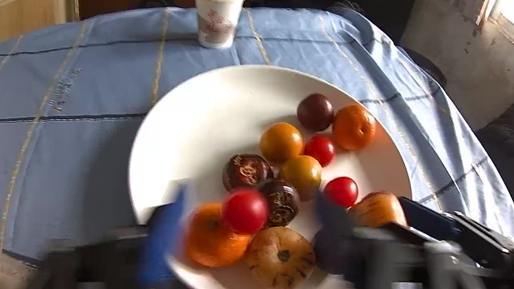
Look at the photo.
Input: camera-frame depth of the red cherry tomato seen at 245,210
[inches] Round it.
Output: The red cherry tomato seen at 245,210 sits about 5 inches away.
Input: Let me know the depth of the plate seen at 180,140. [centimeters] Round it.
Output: Maybe 23 centimeters.
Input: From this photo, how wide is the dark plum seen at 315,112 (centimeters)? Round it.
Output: 4 centimeters or so.
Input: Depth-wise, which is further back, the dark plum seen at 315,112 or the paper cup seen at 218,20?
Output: It would be the paper cup.
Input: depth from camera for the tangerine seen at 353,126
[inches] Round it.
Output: It's 9 inches away.
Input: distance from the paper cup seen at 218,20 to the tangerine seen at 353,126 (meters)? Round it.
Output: Somewhere around 0.23 meters.
